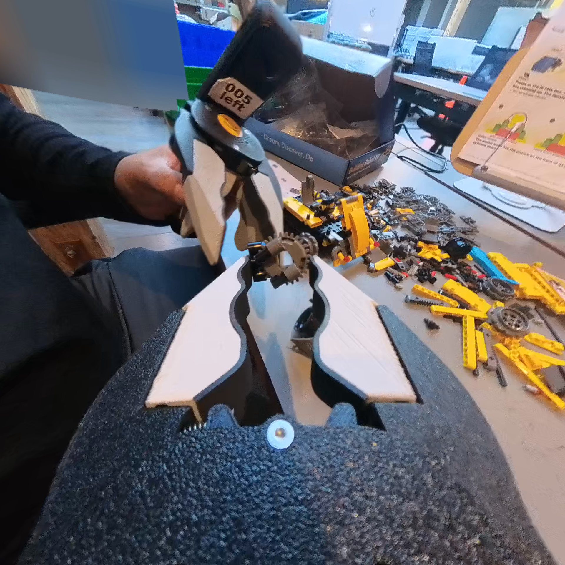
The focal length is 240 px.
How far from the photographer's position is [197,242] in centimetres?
128.5

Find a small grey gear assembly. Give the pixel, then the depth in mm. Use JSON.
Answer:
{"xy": [287, 257], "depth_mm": 138}

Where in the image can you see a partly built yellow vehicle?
(333, 220)

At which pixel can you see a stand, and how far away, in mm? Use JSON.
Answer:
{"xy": [513, 122], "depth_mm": 454}

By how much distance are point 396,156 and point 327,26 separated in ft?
9.200

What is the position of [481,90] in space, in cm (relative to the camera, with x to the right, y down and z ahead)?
(170.8, -165.0, 203.7)

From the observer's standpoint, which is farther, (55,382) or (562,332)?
(562,332)

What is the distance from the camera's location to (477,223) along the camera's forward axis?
475 millimetres

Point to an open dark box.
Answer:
(330, 122)

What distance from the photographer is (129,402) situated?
6.1 cm

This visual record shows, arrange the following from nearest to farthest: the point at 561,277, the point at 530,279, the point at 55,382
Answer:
the point at 55,382, the point at 530,279, the point at 561,277

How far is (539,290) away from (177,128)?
0.474m

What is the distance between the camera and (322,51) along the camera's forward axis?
425mm

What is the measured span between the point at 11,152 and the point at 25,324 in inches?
9.15

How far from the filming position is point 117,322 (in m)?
0.313

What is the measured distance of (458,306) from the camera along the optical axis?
0.306 meters

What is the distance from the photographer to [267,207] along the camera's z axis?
0.204 metres

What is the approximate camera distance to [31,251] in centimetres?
23.0

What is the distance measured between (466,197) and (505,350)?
0.447 meters

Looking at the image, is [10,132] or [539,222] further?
[539,222]

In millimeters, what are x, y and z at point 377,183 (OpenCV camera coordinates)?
(208, -216, 517)
